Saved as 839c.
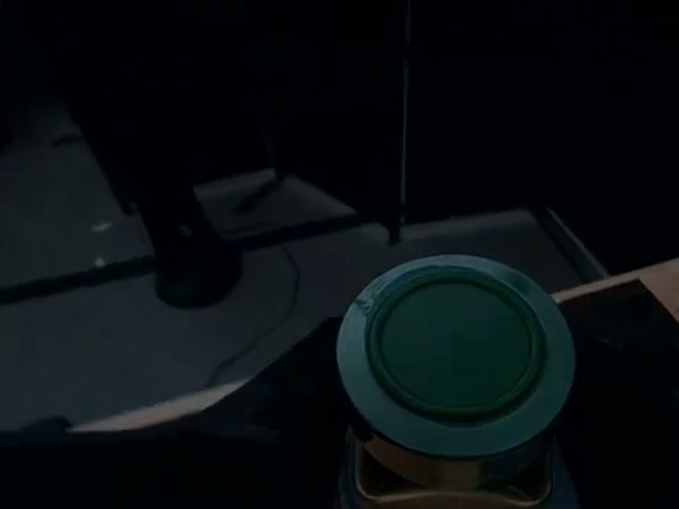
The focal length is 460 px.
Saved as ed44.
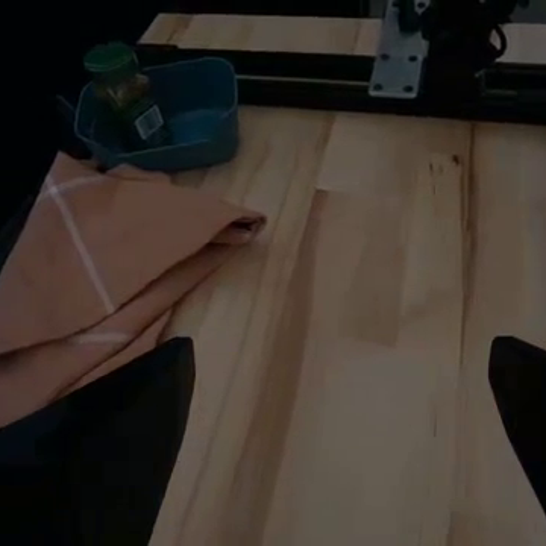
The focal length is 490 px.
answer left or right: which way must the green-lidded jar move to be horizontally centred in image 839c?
left

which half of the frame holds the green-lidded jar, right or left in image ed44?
left

